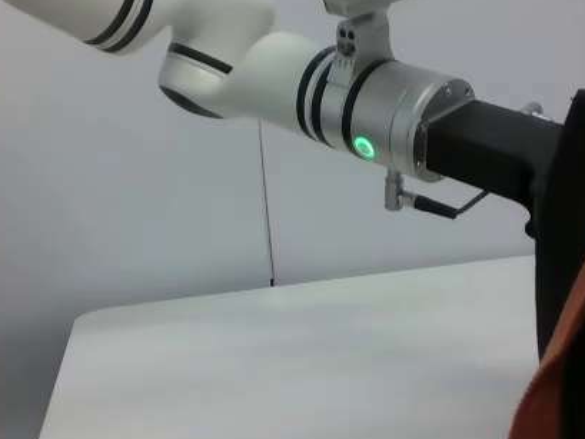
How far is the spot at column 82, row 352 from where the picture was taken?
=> From the look of it, the spot at column 82, row 352 is 719 millimeters from the camera.
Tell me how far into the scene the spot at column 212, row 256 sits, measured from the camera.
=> The distance from the camera to the spot at column 212, row 256 is 845 millimeters.
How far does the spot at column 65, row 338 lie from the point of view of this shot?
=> The camera depth at the spot at column 65, row 338 is 845 millimeters.
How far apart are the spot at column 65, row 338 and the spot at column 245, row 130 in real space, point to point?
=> The distance from the spot at column 65, row 338 to the spot at column 245, row 130 is 267 millimeters.
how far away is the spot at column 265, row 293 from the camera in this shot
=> The camera's distance to the spot at column 265, row 293 comes out to 844 millimeters.
